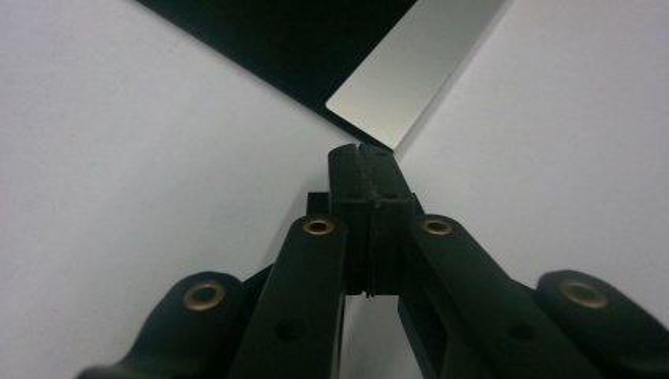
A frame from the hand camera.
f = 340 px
Prompt: Looking at this photo, what's the depth of the strip?
Response: 0.135 metres

Prompt: Distance between the spot at 35,101 and the spot at 467,133 please
Response: 0.156 metres

Prompt: Find the distance between the spot at 205,105 and the camera.
Response: 0.124 metres

